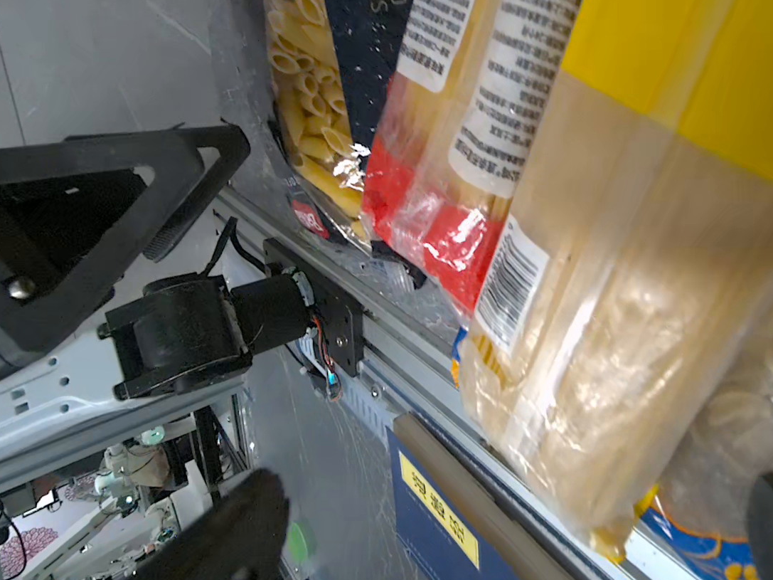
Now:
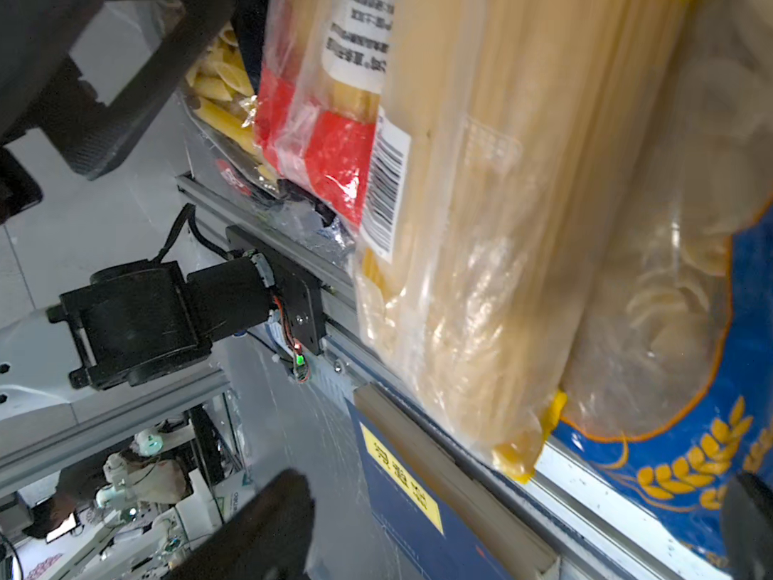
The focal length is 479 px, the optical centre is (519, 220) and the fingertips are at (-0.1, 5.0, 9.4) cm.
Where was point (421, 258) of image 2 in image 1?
[546, 361]
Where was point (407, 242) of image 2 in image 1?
[533, 343]
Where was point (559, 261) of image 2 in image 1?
[686, 389]
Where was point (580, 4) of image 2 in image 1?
[744, 197]
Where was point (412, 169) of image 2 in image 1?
[546, 283]
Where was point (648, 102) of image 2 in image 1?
out of view
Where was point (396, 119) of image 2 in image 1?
[533, 236]
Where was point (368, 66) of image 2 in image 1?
[499, 175]
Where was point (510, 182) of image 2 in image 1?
[654, 322]
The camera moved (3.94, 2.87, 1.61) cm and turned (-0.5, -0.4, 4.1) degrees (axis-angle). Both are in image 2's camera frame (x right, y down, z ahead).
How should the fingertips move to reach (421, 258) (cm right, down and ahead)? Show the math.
Same point in image 1: (546, 361)
Lens distortion: small
With the camera's turn undone = (546, 361) rotated by (0.5, 0.4, -4.1) degrees = (559, 354)
Shift in x = 559 - 421 = 138 px
Pixels from centre = 559 - 519 = 40 px
Depth = (focal length · move right - pixels from centre · move ahead) / shift = (479 · 3.94 - 40 · 1.61) / 138 = (1887.26 - 64.4) / 138 = 1822.86 / 138 = 13.2 cm
Right of the camera = (x - centre x) · depth / focal length = (421 - 519) · 13.2 / 479 = -2.7 cm
Down from the camera = (y - centre y) · depth / focal length = (258 - 220) · 13.2 / 479 = 1.0 cm
From the fingertips = (right, down, depth) - fingertips = (-2.7, 1.0, 13.2) - (-0.1, 5.0, 9.4) = (-2.6, -4.0, 3.8) cm
Would closing now pinch that exact spot? no
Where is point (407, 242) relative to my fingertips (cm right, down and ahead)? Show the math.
Same point in image 1: (533, 343)
Lens distortion: small
With the camera's turn undone = (533, 343) rotated by (0.5, 0.4, -4.1) degrees = (545, 337)
Shift in x = 545 - 407 = 138 px
Pixels from centre = 545 - 519 = 26 px
Depth = (focal length · move right - pixels from centre · move ahead) / shift = (479 · 3.94 - 26 · 1.61) / 138 = (1887.26 - 41.86) / 138 = 1845.4 / 138 = 13.4 cm
Right of the camera = (x - centre x) · depth / focal length = (407 - 519) · 13.4 / 479 = -3.1 cm
Down from the camera = (y - centre y) · depth / focal length = (242 - 220) · 13.4 / 479 = 0.6 cm
From the fingertips = (right, down, depth) - fingertips = (-3.1, 0.6, 13.4) - (-0.1, 5.0, 9.4) = (-3.0, -4.4, 4.0) cm
Would closing now pinch that exact spot? no
